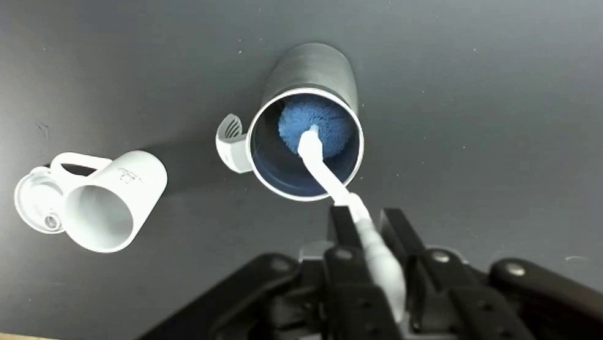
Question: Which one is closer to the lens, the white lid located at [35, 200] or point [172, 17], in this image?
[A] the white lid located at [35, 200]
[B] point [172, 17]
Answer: [B] point [172, 17]

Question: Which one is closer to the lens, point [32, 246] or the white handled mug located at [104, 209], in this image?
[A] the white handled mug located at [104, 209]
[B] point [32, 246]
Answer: [A] the white handled mug located at [104, 209]

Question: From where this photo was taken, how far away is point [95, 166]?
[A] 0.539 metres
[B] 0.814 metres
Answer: [A] 0.539 metres

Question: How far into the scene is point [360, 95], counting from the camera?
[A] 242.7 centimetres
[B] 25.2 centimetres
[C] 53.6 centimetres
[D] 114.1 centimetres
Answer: [C] 53.6 centimetres

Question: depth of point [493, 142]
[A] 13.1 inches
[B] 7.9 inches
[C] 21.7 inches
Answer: [C] 21.7 inches

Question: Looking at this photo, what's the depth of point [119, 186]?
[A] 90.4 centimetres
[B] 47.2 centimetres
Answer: [B] 47.2 centimetres

